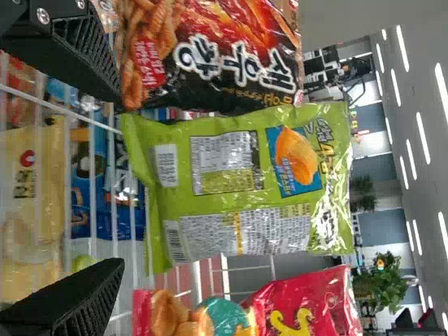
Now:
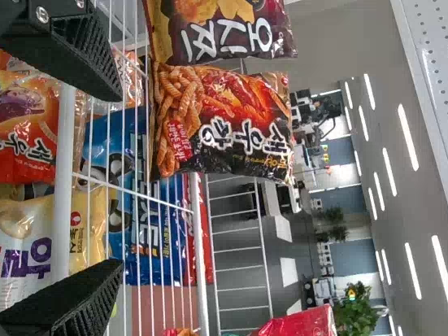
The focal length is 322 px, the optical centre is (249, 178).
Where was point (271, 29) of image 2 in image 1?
out of view
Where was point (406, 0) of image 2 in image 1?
out of view
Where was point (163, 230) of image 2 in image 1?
hidden
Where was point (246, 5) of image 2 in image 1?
out of view
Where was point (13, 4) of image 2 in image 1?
on the gripper
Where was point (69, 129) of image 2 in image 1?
out of view
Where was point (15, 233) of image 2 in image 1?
out of view
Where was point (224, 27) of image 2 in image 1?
out of view
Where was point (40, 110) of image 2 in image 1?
out of view
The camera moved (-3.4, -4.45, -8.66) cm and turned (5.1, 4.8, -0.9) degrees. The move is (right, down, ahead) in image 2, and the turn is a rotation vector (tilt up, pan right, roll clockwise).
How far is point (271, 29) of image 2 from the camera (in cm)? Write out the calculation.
Same point in image 1: out of view, so can't triangulate
Estimated depth ≈ 49.9 cm
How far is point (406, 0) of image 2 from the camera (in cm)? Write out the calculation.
Same point in image 1: out of view, so can't triangulate
Estimated depth ≈ 46.7 cm
